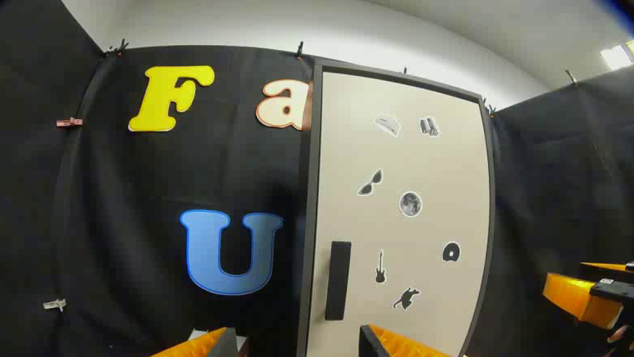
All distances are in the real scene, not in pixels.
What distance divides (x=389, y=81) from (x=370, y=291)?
45.5cm

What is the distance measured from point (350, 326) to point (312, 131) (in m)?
0.39

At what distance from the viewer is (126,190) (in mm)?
678

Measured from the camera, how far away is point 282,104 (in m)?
0.92

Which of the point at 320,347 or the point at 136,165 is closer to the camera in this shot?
the point at 320,347

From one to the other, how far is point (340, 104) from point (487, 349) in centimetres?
133.5

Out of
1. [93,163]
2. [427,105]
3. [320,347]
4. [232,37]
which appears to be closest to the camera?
[320,347]

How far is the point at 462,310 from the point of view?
40.6 centimetres

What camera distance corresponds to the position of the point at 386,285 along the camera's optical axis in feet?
1.32

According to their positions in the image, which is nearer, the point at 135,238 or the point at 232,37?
the point at 135,238

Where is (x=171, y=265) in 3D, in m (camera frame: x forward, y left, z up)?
(0.691, 0.461, -0.303)

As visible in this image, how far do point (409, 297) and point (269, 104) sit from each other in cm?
81.8

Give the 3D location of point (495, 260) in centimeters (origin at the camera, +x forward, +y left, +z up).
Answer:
(91.3, -81.2, -38.0)

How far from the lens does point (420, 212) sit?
1.431ft

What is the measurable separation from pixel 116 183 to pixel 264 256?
22.60 inches

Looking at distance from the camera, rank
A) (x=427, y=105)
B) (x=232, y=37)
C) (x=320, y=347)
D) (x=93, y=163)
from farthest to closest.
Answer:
(x=232, y=37), (x=93, y=163), (x=427, y=105), (x=320, y=347)

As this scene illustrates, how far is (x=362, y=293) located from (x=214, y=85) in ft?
2.93

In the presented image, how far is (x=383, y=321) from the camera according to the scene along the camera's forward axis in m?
0.39

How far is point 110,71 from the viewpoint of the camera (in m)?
0.70

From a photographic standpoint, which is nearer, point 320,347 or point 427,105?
point 320,347

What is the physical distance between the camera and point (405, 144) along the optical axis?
45.9 centimetres

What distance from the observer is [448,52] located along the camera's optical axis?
1.15 m

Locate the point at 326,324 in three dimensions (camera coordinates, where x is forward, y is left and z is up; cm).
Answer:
(38.4, -2.2, -28.4)
